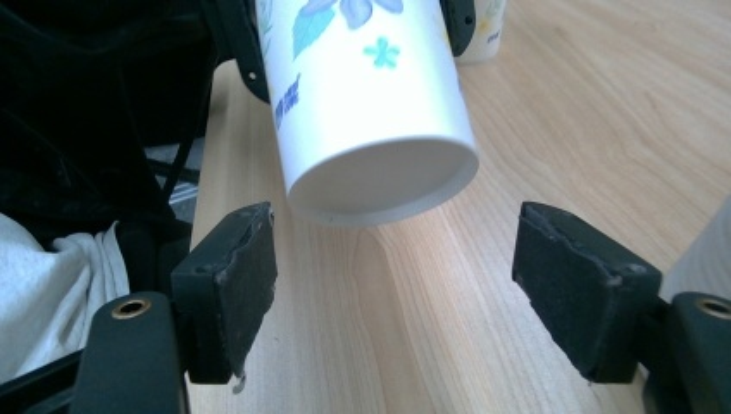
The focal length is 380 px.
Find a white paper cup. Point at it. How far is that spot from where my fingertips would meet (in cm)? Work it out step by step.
Where the fingertips would meet: at (394, 228), depth: about 11.2 cm
White paper cup: at (380, 152), depth: about 8.8 cm
Ahead = object depth - fingertip depth = 8.8 - 11.2 = -2.4 cm
Right of the fingertips: about -0.5 cm
Down from the fingertips: about -1.9 cm
Distance = sqrt(ahead^2 + right^2 + down^2) = sqrt((-2.4)^2 + (-0.5)^2 + (-1.9)^2) = 3.1 cm
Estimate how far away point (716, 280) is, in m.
0.114
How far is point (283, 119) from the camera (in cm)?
9.8
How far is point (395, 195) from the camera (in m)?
0.111
